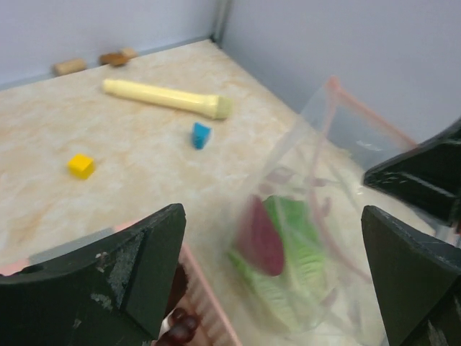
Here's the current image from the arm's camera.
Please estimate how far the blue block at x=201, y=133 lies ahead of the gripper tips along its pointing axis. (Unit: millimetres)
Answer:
326 millimetres
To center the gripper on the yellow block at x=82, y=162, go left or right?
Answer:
left
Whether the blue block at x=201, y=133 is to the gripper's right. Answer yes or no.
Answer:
no
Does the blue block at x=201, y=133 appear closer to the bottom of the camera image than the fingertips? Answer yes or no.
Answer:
no
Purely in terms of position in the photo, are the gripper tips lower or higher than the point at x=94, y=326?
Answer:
higher
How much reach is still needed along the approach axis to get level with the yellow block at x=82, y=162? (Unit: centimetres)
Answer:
21.9 centimetres
